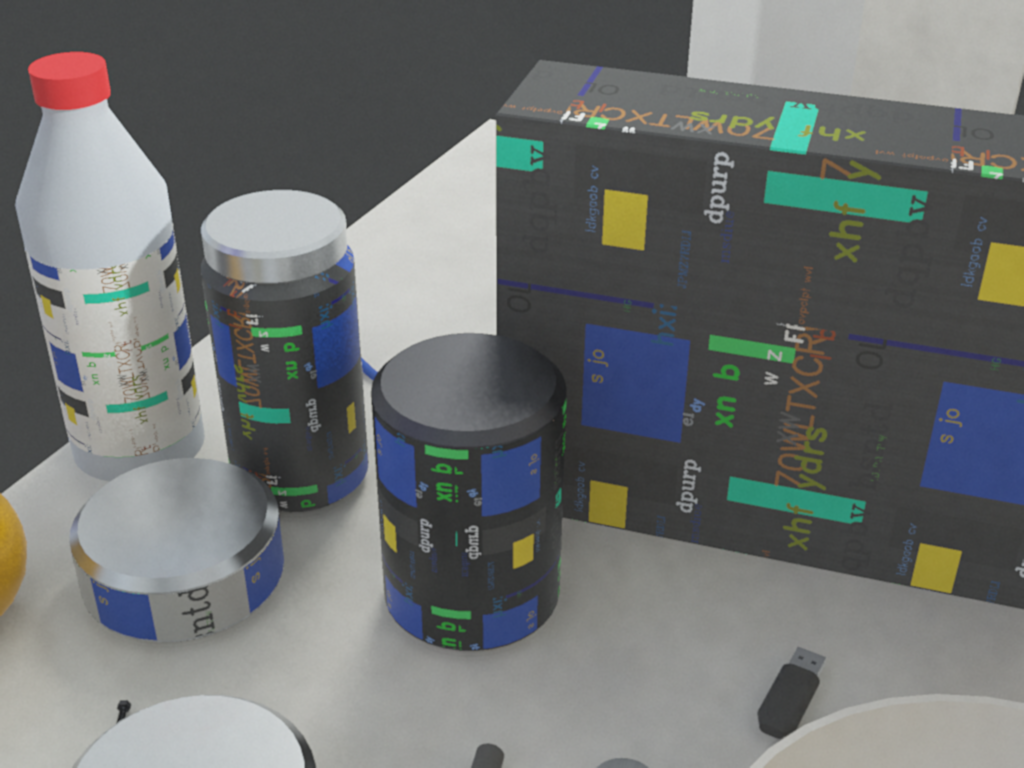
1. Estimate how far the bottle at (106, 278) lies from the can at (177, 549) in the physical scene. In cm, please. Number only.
12.1
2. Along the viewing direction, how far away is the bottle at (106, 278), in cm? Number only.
56.3
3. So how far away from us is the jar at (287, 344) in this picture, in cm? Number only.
54.8
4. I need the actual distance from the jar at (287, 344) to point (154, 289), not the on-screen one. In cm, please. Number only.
7.5
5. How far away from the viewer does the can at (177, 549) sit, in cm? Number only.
53.2
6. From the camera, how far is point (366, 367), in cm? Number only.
69.6
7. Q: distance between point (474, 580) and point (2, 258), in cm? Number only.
186.0
